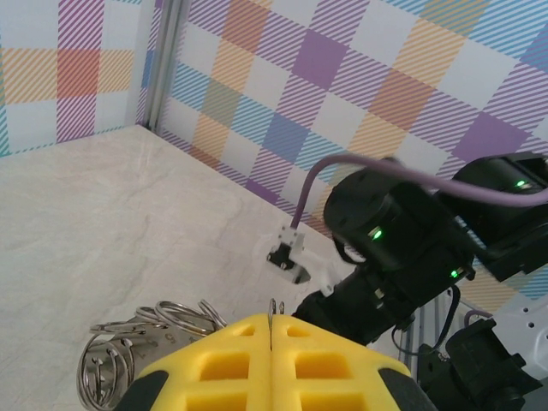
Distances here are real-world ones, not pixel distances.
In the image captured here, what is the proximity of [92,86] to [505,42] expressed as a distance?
742mm

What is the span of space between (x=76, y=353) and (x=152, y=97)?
63.2cm

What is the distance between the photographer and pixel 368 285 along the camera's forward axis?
0.895 ft

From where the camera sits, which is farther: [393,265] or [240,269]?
[240,269]

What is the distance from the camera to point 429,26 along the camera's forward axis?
22.44 inches

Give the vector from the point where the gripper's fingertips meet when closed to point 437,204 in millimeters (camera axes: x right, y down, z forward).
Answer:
(112, -37, 131)

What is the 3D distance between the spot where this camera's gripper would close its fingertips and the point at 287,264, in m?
0.23

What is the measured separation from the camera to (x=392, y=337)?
20.93 inches

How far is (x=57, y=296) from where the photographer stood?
15.49 inches

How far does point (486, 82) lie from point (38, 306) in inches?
28.94

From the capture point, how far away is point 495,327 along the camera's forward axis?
0.40 meters

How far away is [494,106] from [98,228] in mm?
680

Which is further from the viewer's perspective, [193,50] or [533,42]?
[193,50]

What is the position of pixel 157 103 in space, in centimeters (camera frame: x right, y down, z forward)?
(-27.5, -25.4, 82.2)

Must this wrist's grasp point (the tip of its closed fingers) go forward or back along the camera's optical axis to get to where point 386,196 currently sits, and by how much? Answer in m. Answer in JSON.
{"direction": "forward", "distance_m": 0.126}

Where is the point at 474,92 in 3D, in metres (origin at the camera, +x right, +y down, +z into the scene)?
(0.357, -0.199, 0.578)

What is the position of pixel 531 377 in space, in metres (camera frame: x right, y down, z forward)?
(0.283, 0.184, 0.360)

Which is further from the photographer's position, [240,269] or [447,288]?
[240,269]

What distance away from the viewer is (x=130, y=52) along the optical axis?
2.305ft

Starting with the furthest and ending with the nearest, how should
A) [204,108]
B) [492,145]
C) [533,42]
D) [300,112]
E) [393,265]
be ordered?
[204,108]
[300,112]
[492,145]
[533,42]
[393,265]

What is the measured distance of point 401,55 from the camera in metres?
0.60

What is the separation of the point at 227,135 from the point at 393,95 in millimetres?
380

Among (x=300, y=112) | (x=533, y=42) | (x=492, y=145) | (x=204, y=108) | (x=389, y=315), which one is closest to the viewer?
(x=389, y=315)

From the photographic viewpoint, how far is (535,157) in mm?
257

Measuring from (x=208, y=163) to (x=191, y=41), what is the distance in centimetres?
28.5

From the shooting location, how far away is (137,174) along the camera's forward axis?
0.65 meters

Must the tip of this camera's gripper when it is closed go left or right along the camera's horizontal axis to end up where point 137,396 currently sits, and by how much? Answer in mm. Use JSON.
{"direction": "left", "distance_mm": 23}
